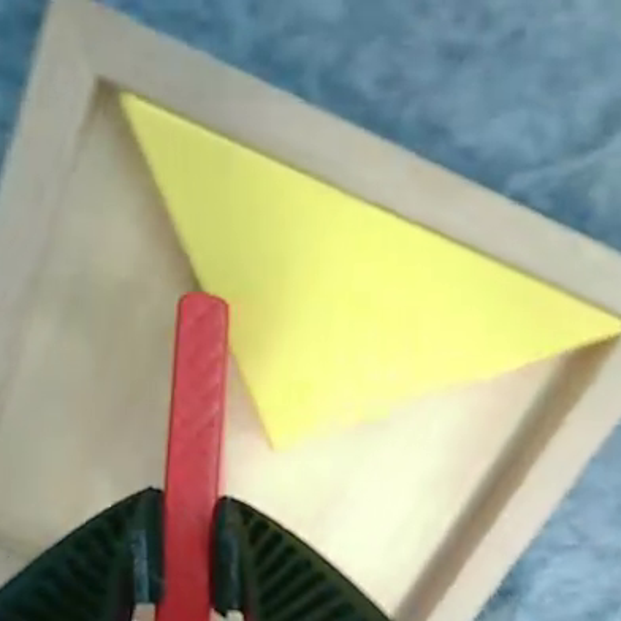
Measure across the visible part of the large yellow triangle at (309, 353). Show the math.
Real size ~ 4.7 cm
Opposite edges: (269, 442), (375, 208)
Size in the image = sqrt((375 - 269)**2 + (442 - 208)**2) = 257 px
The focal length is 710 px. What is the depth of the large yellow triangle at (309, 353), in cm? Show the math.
Depth = focal length * real size / size in the image = 710 * 4.7 / 257 = 13.0 cm
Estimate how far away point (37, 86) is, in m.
0.11
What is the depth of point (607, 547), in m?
0.16
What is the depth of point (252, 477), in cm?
15.1
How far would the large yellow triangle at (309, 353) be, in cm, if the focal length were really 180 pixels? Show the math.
Depth = focal length * real size / size in the image = 180 * 4.7 / 257 = 3.3 cm
